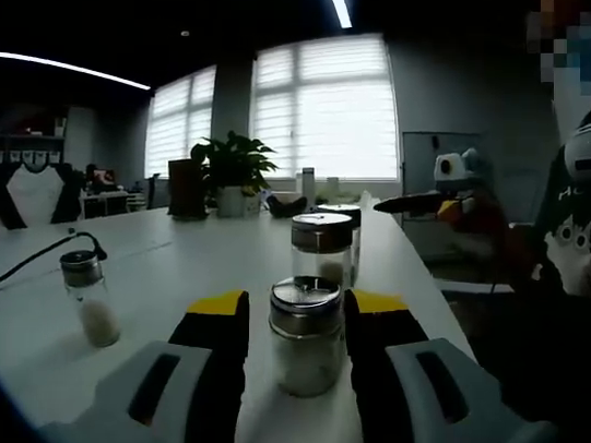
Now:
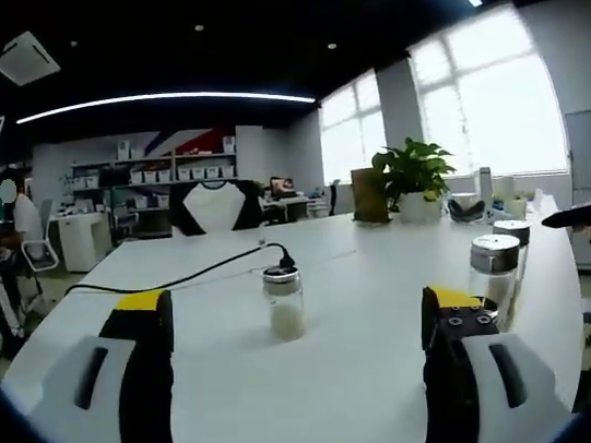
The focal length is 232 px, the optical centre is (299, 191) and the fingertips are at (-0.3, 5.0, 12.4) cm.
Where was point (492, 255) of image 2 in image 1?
[318, 231]
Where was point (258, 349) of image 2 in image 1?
[71, 362]
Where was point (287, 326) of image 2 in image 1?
[98, 327]
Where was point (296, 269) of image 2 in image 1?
[105, 260]
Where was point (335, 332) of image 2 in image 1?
[153, 331]
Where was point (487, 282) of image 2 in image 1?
[317, 261]
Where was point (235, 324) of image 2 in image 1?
[49, 330]
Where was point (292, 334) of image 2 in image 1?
[106, 337]
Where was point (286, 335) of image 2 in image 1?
[99, 339]
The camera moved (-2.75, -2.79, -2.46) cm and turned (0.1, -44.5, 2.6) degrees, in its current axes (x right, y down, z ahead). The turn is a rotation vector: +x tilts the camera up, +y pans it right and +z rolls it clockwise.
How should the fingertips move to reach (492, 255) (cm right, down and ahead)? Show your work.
Same point in image 1: (318, 231)
Lens distortion: too large to triangulate
Depth by eye ≈ 14.4 cm
Right of the camera ≈ 16.9 cm
Down from the camera ≈ 5.7 cm
Offset = (right, down, depth) − fingertips = (16.9, 5.7, 14.4) − (-0.3, 5.0, 12.4) = (17.2, 0.7, 2.0) cm
Between the fingers? no
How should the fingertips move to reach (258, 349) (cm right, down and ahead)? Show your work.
Same point in image 1: (71, 362)
Lens distortion: too large to triangulate
Depth by eye ≈ 22.0 cm
Right of the camera ≈ -4.8 cm
Down from the camera ≈ 18.5 cm
Offset = (right, down, depth) − fingertips = (-4.8, 18.5, 22.0) − (-0.3, 5.0, 12.4) = (-4.5, 13.5, 9.6) cm
Between the fingers? no
